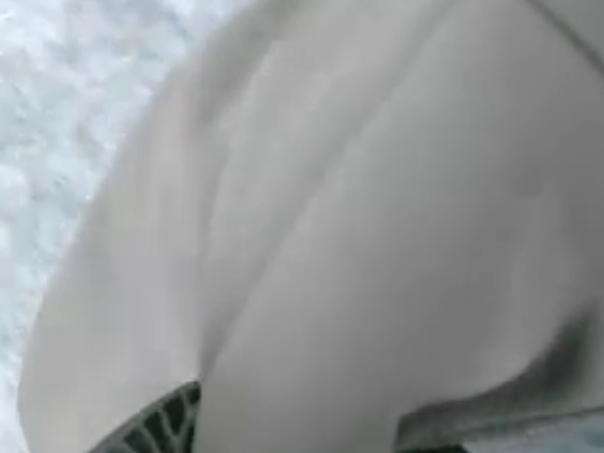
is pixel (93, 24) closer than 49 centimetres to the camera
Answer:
yes
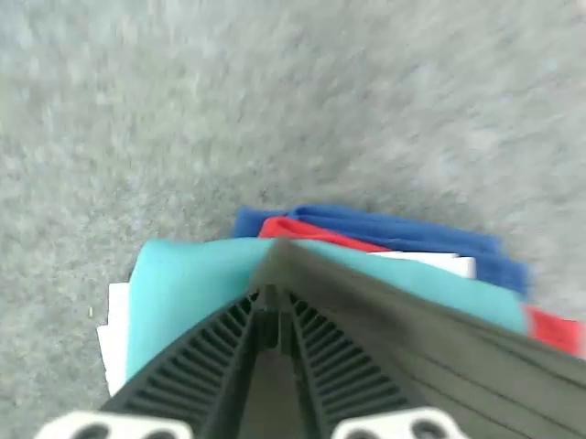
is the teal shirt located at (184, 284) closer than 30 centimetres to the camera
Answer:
yes
